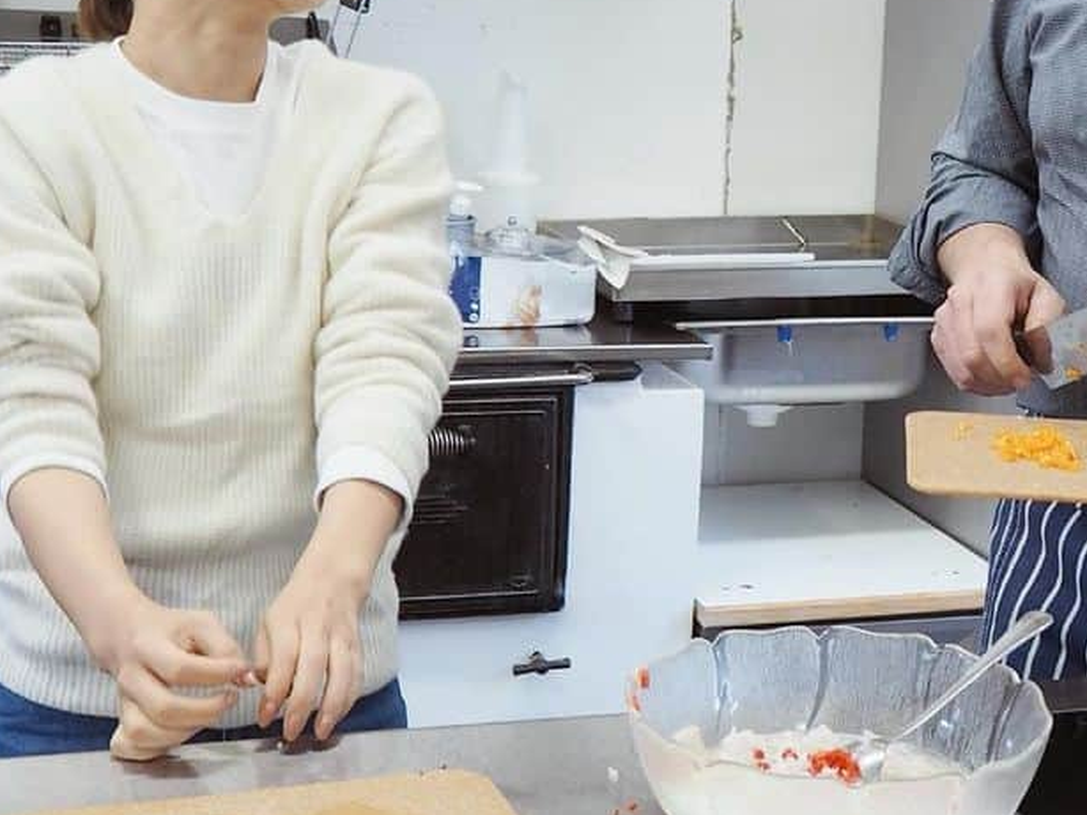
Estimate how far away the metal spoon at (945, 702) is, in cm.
120.6
